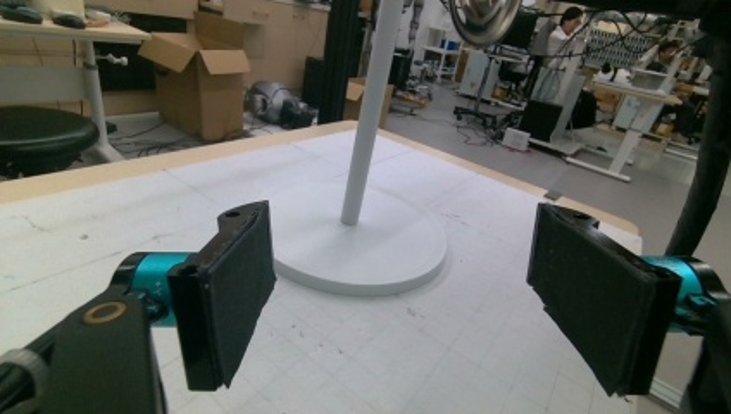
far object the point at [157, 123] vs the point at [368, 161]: The point at [157, 123]
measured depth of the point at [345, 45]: 1.5 m
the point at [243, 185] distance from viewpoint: 0.5 m
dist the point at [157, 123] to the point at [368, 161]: 2.4 m
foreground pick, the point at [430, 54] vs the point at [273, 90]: The point at [273, 90]
